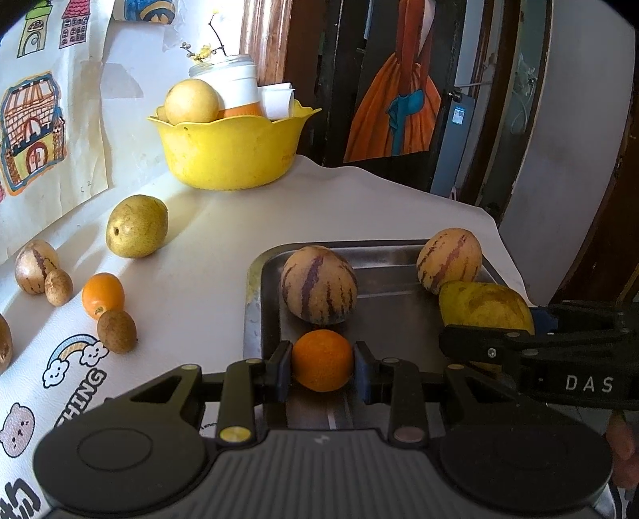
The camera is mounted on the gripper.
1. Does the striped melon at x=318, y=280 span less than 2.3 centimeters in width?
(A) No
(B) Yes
(A) No
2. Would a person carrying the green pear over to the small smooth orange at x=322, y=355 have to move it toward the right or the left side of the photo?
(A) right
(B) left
(A) right
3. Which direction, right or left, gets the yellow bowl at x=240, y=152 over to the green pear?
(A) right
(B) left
(B) left
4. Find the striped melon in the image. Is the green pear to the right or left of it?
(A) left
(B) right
(A) left
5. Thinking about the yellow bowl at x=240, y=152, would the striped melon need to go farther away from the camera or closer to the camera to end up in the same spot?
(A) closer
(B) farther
(B) farther
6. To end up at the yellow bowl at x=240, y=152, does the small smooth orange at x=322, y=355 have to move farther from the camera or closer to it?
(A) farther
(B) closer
(A) farther
